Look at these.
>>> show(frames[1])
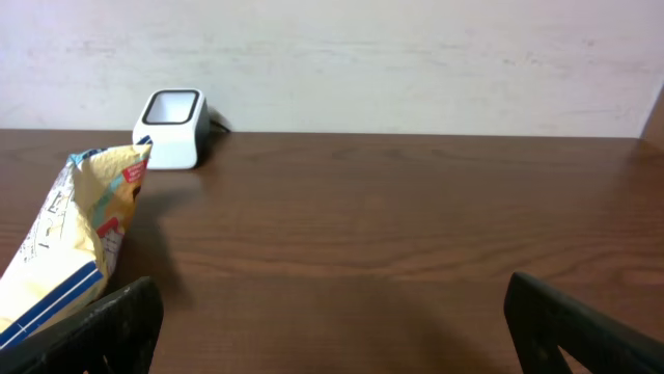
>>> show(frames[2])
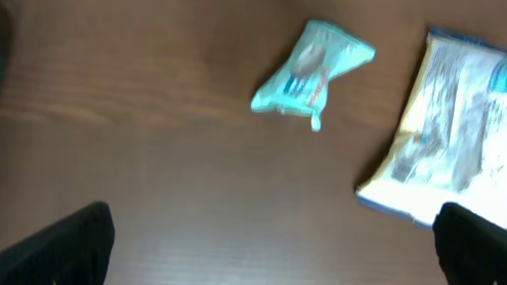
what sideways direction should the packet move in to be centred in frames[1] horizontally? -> right
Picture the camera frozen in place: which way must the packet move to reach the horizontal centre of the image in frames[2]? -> left
